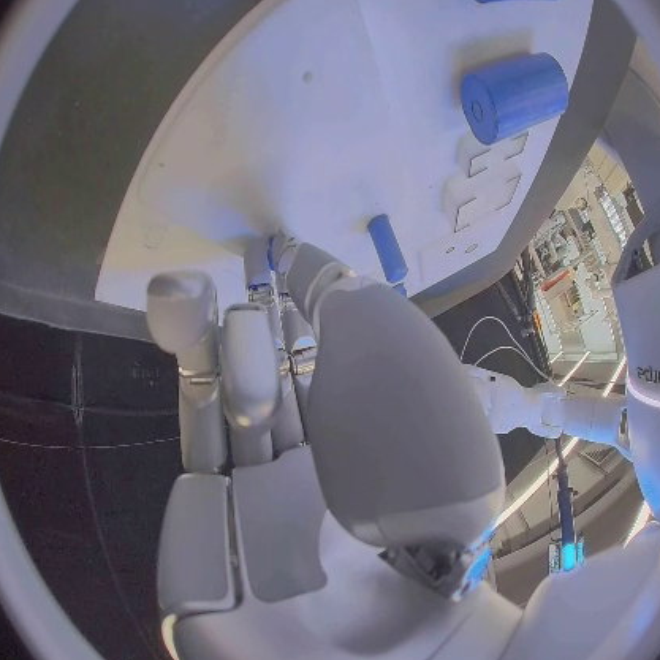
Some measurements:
closest to lens, the spot at pixel (405, 165) or the spot at pixel (301, 233): the spot at pixel (405, 165)
the peg located at (388, 249) distance from lens: 13.3 centimetres
camera range to the spot at pixel (461, 287): 47.4 centimetres
board pixel: (334, 125)
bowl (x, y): bowl not visible
